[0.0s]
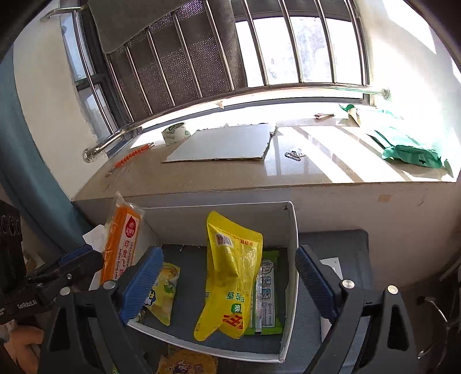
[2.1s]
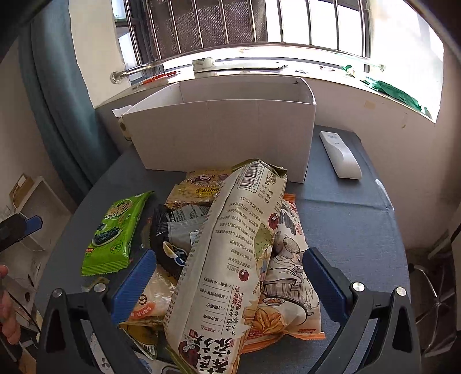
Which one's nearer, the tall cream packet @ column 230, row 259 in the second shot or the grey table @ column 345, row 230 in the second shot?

The tall cream packet is closest.

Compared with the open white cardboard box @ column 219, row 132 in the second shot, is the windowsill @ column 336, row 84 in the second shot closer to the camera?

no

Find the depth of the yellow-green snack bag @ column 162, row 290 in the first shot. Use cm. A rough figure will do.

Roughly 26 cm.

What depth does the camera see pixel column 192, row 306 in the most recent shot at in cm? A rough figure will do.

Looks like 8 cm.

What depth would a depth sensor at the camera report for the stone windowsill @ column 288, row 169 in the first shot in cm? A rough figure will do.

About 30 cm.

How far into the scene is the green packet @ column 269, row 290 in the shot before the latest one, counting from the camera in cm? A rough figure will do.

The camera is 25 cm from the green packet @ column 269, row 290 in the shot before the latest one.

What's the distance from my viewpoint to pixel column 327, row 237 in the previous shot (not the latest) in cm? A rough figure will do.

It's about 30 cm away.

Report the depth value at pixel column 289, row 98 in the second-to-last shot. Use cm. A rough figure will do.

I'd estimate 64 cm.

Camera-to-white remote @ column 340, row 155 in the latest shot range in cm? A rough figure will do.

I'd say 24 cm.

